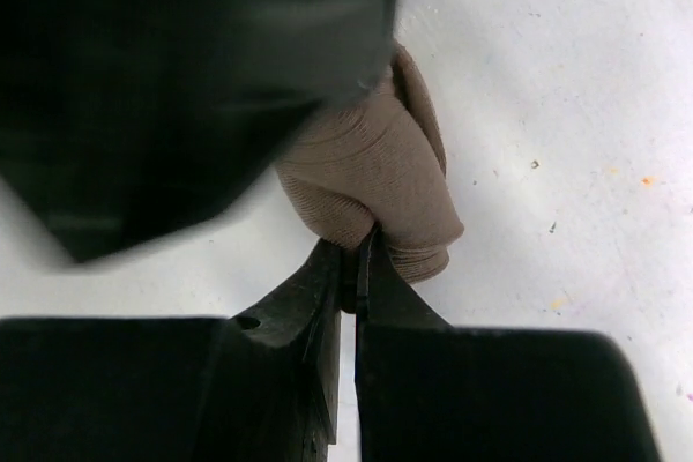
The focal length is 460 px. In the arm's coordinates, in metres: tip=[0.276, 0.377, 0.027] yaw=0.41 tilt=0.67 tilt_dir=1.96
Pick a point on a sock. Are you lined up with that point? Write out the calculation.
Sock: pixel (366, 168)
Going straight down, the gripper lands at: (356, 222)
Offset right in the picture ≈ 0.004 m
Offset up in the picture ≈ 0.028 m
Picture right, in the arm's axes = (cos(yaw), sin(yaw)) = (cos(0.41), sin(0.41)) = (0.917, 0.399)
Picture up, in the arm's axes = (-sin(yaw), cos(yaw)) = (-0.399, 0.917)
Move = offset right × picture right + offset up × picture up = 0.004 × (0.917, 0.399) + 0.028 × (-0.399, 0.917) = (-0.008, 0.027) m
Goal = tip + move = (0.276, 0.377) + (-0.008, 0.027) = (0.268, 0.404) m
Distance to move = √((-0.008)² + 0.027²) = 0.028 m
Lined up (within 0.02 m)? 0.028 ≥ 0.02, so no
